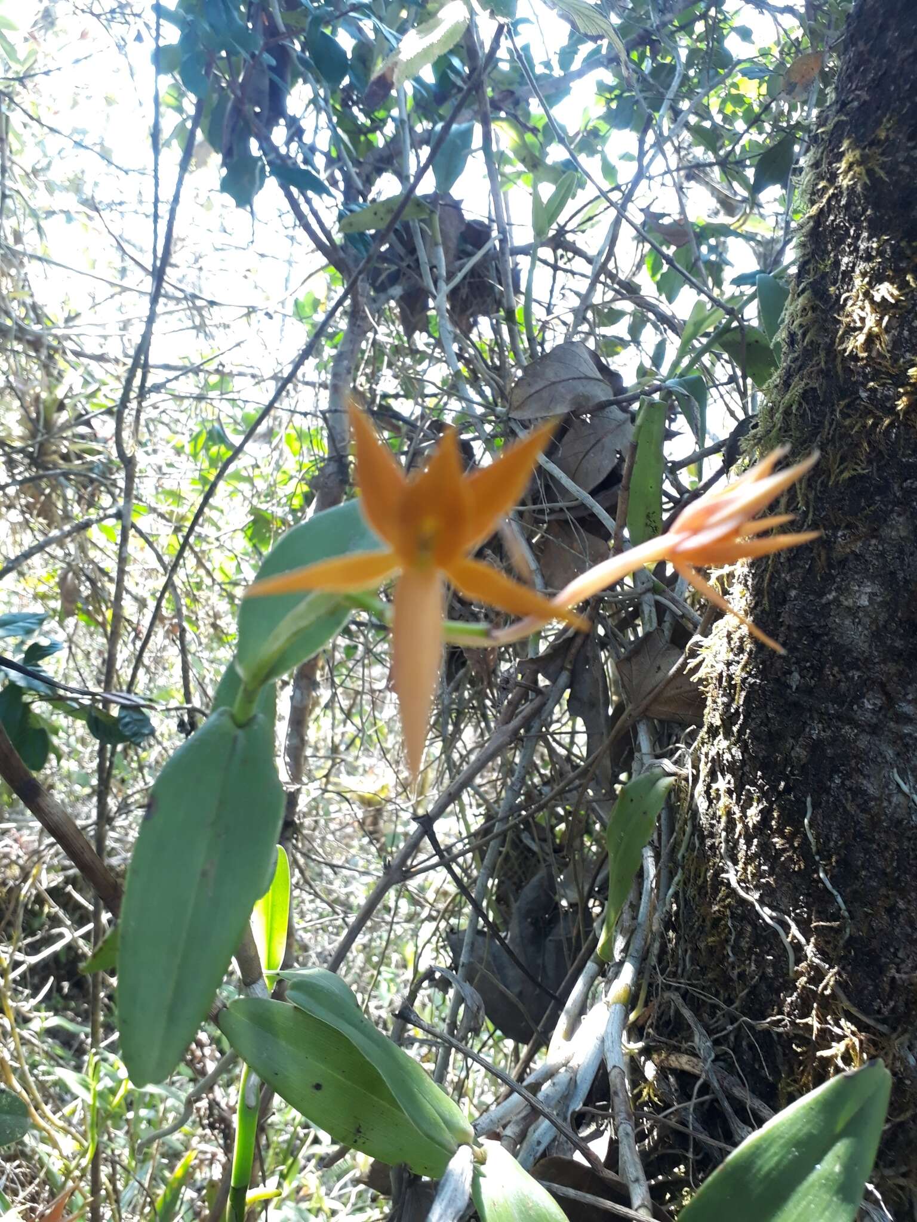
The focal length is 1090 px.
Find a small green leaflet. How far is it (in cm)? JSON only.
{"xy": [194, 885], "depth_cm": 23.5}
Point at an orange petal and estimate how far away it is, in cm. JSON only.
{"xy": [416, 654], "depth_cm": 20.0}
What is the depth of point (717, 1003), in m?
0.349
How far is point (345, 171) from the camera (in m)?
0.636
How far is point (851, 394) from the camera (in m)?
0.353
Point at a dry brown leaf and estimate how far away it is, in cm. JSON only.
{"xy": [563, 384], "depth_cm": 51.3}
